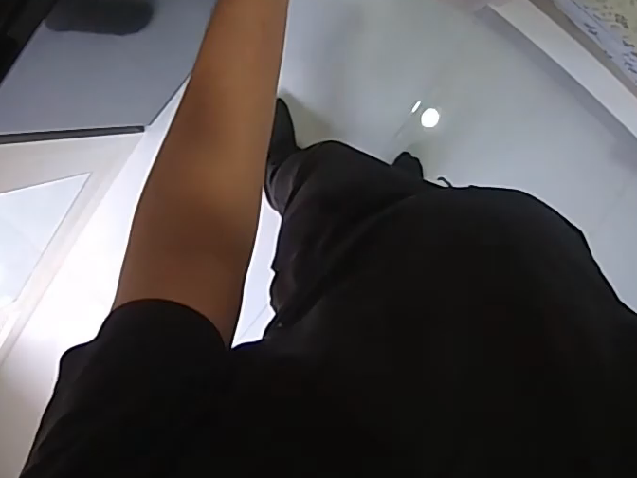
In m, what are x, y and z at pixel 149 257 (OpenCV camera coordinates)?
(-0.112, 0.013, 0.378)

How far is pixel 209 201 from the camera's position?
0.393m

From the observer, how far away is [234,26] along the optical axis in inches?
15.89

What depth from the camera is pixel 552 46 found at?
3.865 feet

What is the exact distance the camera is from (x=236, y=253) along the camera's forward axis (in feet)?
1.342

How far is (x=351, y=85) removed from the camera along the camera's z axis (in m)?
1.393

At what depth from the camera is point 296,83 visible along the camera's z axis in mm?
1369

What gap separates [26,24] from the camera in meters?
0.616

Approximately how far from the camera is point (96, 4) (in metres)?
1.194

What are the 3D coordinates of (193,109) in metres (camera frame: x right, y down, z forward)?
(-0.088, -0.092, 0.401)

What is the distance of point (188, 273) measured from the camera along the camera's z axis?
0.378 meters
